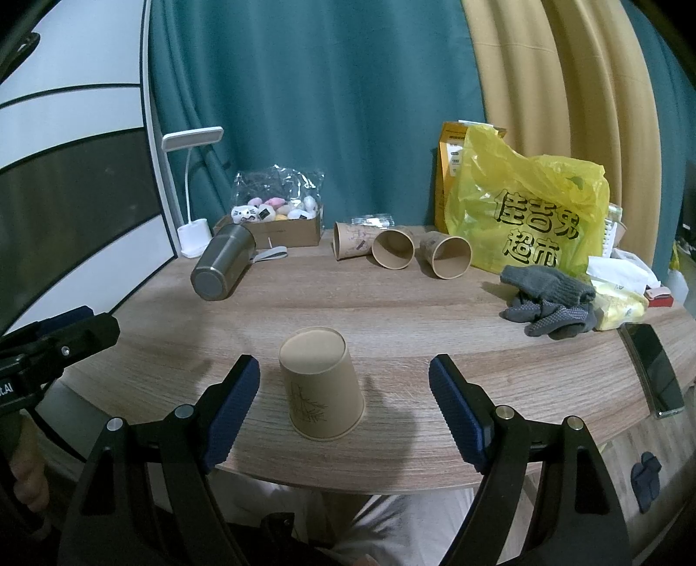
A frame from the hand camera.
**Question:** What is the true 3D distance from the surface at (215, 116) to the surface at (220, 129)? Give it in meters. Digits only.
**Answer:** 0.087

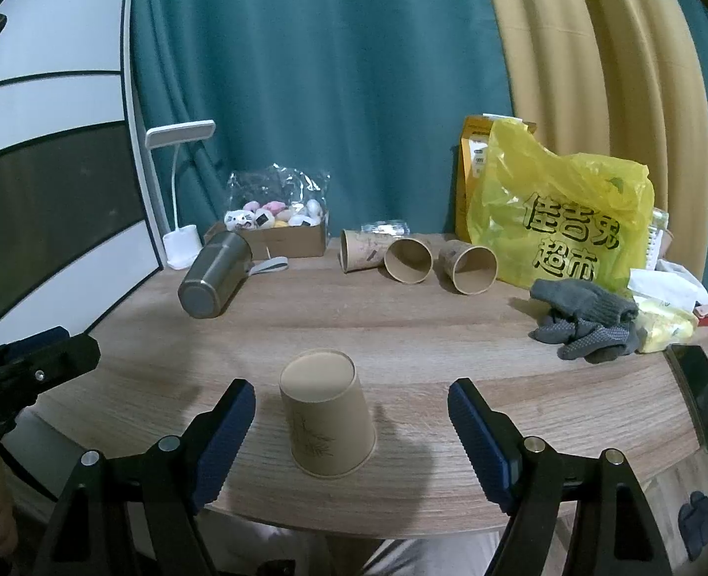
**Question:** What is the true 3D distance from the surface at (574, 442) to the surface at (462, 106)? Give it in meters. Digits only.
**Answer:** 0.599

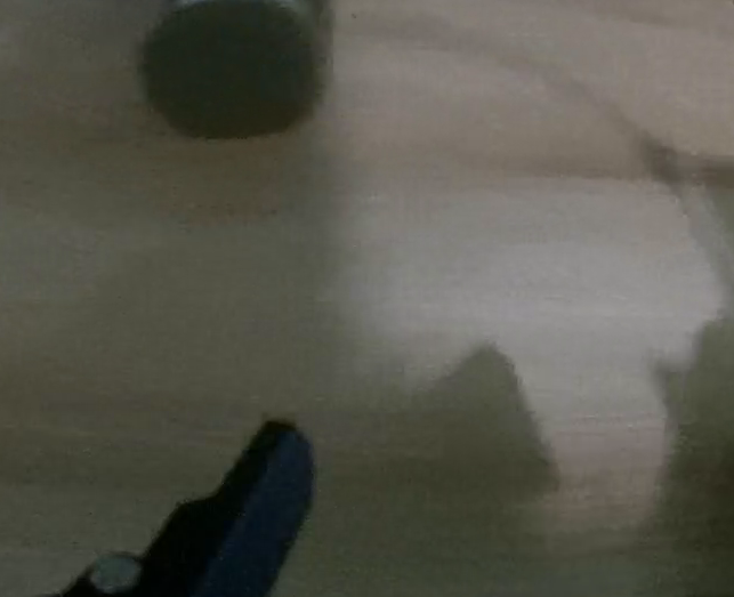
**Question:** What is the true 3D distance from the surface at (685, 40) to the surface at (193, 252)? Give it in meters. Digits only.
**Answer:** 0.257

